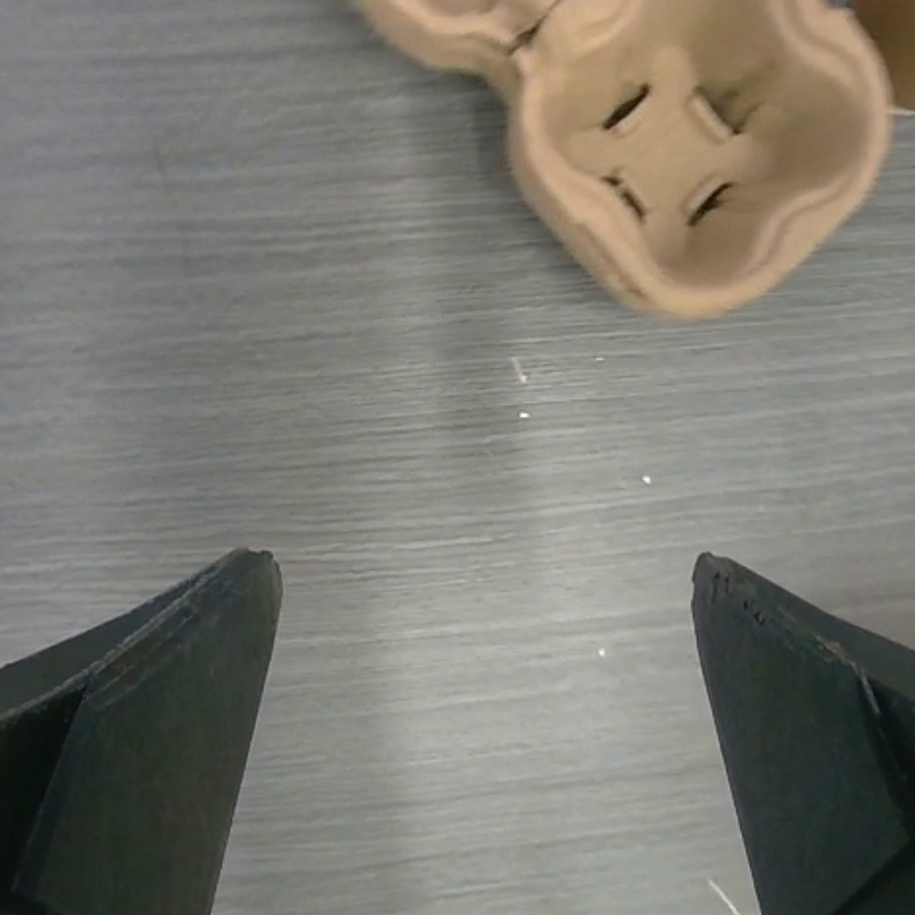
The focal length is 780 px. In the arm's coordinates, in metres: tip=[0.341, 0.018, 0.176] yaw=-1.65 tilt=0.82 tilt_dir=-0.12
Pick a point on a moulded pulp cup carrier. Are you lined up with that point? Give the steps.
Moulded pulp cup carrier: pixel (699, 138)
Spot straight below the gripper: (468, 500)
Gap right in the picture: about 0.082 m
Gap up in the picture: about 0.132 m
Picture right, in the arm's axes = (cos(yaw), sin(yaw)) = (cos(-1.65), sin(-1.65)) = (-0.079, -0.997)
Picture up, in the arm's axes = (-sin(yaw), cos(yaw)) = (0.997, -0.079)
Move = gap right * picture right + gap up * picture up = 0.082 * (-0.079, -0.997) + 0.132 * (0.997, -0.079) = (0.125, -0.092) m
Target = tip + move = (0.341, 0.018) + (0.125, -0.092) = (0.466, -0.074) m
Length of the move = sqrt(0.125^2 + (-0.092)^2) = 0.155 m
Lined up (within 0.02 m)? 0.155 >= 0.02, so no
